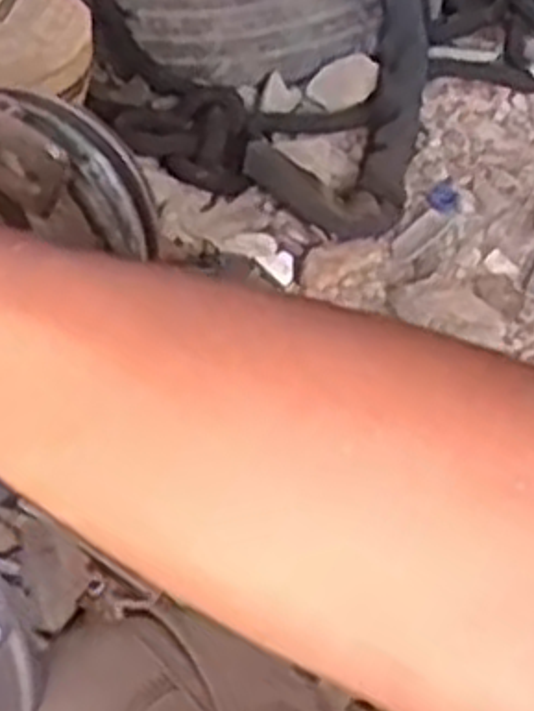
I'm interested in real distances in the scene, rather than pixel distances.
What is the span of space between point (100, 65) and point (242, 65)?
176 mm

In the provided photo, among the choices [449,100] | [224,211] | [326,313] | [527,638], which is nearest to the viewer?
[527,638]

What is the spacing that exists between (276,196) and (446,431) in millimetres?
1060

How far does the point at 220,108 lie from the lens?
4.342ft

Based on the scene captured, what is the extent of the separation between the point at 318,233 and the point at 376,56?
12.24 inches

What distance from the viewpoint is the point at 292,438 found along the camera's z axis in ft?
0.874

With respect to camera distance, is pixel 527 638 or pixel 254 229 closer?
pixel 527 638

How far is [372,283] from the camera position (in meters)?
1.271

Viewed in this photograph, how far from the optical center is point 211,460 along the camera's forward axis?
10.82 inches

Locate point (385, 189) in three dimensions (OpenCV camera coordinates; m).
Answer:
(0.134, -0.189, 1.382)

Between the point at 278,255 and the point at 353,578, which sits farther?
the point at 278,255

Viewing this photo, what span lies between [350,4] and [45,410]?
125.2cm

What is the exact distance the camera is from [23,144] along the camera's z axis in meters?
0.452

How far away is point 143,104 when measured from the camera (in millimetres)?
1436

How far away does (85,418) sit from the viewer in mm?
288

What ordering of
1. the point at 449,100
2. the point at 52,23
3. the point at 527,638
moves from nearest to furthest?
the point at 527,638 < the point at 52,23 < the point at 449,100

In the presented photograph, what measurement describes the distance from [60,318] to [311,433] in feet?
0.224

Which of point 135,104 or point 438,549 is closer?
point 438,549

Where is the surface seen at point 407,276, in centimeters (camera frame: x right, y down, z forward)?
(14.5, -8.3, 126.6)

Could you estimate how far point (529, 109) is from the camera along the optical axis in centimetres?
153.4

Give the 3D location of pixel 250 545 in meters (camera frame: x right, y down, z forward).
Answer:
(-0.004, 0.041, 0.275)

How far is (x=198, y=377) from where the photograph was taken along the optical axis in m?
0.275
